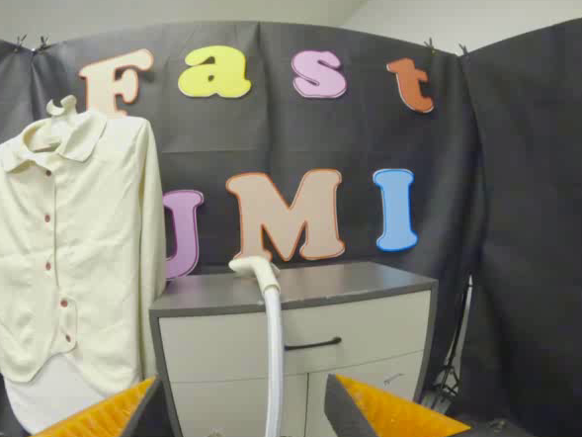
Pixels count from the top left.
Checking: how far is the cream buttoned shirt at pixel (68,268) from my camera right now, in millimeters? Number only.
472

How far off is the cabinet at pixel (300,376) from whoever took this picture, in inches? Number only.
20.4

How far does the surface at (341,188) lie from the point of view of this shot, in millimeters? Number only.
1007

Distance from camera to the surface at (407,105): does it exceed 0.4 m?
Yep

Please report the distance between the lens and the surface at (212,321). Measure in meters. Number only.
0.482

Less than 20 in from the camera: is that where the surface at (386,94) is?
Nope

